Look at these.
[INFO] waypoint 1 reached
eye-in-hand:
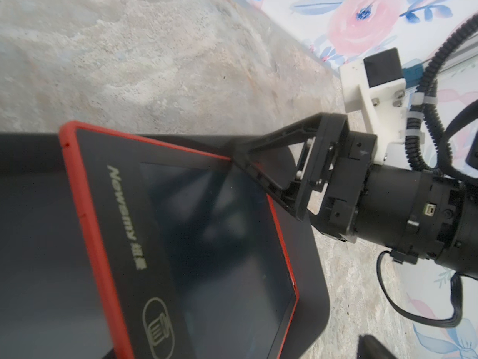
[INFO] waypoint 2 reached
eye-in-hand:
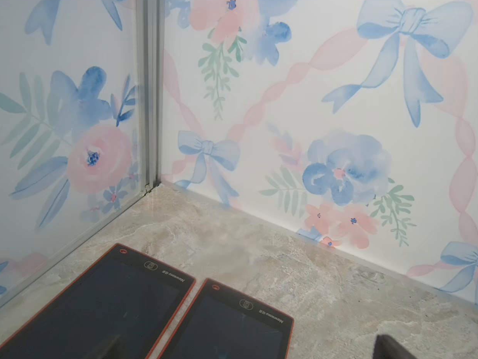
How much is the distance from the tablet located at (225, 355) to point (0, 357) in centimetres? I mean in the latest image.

Straight line: 23.8 centimeters.

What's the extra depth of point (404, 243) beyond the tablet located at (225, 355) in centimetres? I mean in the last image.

That's about 17.8 centimeters.

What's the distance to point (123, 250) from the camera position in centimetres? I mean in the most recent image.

Roughly 41.3 centimeters from the viewpoint.

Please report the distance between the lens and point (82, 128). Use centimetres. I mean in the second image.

It's about 42.8 centimeters away.

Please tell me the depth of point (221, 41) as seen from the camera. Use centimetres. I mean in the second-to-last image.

30.5 centimeters.

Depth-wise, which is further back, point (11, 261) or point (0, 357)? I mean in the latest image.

Point (11, 261) is the more distant one.

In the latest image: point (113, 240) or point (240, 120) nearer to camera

Point (113, 240) is nearer the lens.

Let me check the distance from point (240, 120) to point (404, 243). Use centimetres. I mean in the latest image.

Roughly 39.2 centimeters in a straight line.

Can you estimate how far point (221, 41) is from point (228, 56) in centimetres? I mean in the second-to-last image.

I'd say 1.6 centimeters.

